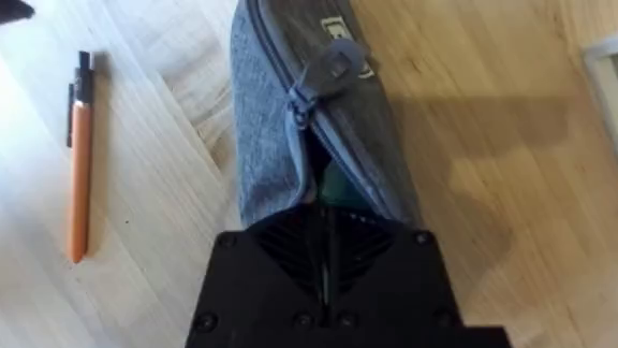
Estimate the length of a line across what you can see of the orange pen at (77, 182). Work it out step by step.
Physical size ≈ 14.6 cm
Edge pixels: (75, 262), (82, 52)
Apparent size = √((82 - 75)² + (262 - 52)²) = 210 px
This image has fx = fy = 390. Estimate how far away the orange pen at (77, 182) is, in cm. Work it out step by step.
Distance = focal length × physical size / apparent size = 390 × 14.6 / 210 = 27.1 cm
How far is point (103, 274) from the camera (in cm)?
28.7
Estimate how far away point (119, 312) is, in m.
0.290
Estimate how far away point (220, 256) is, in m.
0.140
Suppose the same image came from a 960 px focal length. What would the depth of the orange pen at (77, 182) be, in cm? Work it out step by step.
Distance = focal length × physical size / apparent size = 960 × 14.6 / 210 = 66.7 cm
